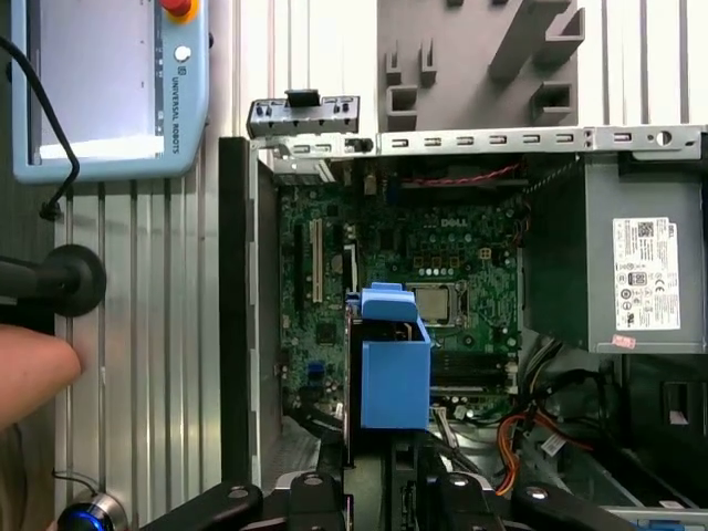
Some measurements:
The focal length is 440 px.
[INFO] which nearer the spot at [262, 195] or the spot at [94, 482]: The spot at [262, 195]
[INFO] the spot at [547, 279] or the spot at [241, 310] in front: The spot at [241, 310]
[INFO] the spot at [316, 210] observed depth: 0.46 metres
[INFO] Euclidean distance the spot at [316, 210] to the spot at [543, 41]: 0.28 metres
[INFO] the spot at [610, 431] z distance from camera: 0.43 metres
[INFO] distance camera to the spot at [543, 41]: 0.42 metres
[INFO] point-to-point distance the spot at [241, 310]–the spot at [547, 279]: 0.26 metres
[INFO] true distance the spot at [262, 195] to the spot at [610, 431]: 0.41 metres
